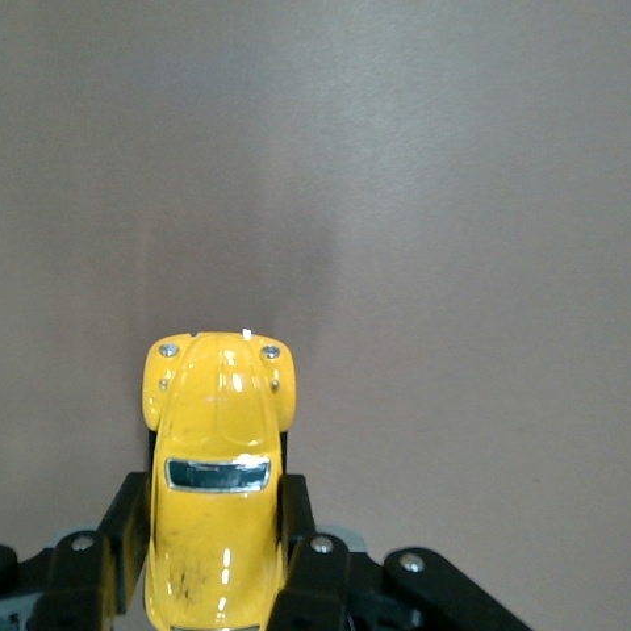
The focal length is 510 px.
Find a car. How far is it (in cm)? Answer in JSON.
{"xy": [216, 472], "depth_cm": 13.7}
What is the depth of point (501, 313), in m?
0.196
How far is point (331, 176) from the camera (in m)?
0.193
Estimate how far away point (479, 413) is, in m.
0.198
